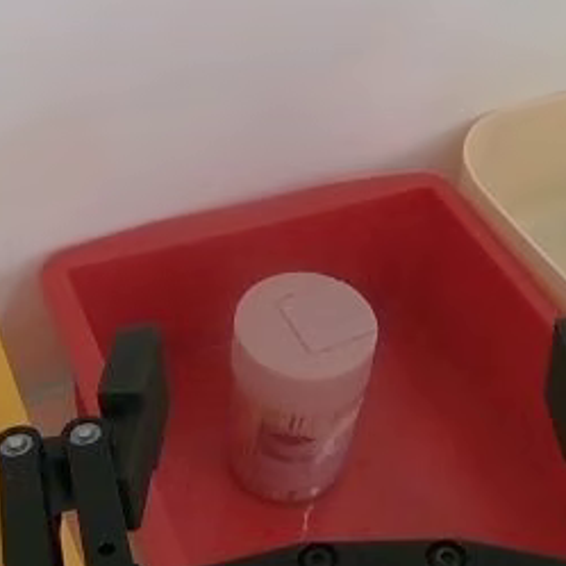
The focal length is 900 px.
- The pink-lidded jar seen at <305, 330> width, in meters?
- About 0.045 meters across.
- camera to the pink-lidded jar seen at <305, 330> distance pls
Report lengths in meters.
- The camera is 0.308 meters from the pink-lidded jar seen at <305, 330>.
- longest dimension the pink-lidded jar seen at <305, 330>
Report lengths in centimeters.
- My estimate is 8.8 centimeters.
